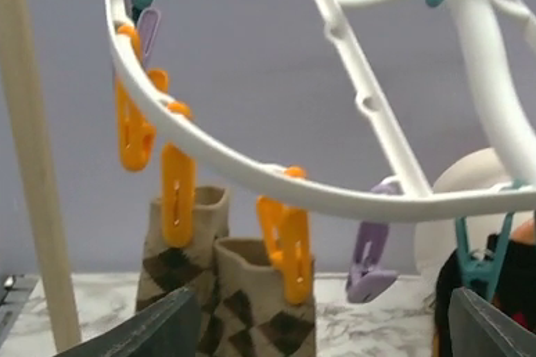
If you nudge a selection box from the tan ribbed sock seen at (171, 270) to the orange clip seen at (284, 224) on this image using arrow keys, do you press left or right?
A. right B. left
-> A
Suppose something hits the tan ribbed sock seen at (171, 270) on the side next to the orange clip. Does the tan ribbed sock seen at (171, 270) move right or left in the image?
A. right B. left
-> B
